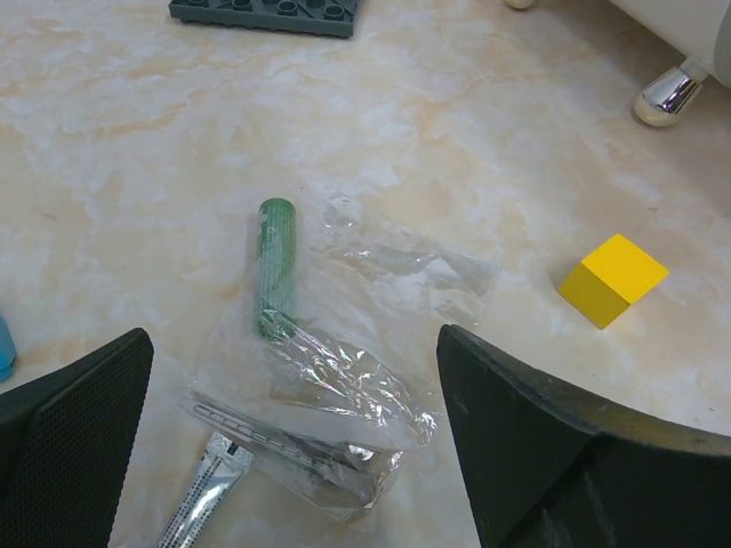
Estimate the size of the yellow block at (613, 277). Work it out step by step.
Physical size ≈ 3.4 cm
Edges: (580, 311), (642, 250)
Size in the image = √((642 - 580)² + (311 - 250)²) = 87 px
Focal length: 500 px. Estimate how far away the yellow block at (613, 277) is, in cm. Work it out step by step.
Distance from the camera = focal length × physical size / size in the image = 500 × 3.4 / 87 = 19.5 cm
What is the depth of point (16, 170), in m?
0.282
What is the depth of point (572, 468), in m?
0.078
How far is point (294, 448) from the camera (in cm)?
19.2
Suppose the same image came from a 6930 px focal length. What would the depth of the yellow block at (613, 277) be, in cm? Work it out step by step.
Distance from the camera = focal length × physical size / size in the image = 6930 × 3.4 / 87 = 270.8 cm
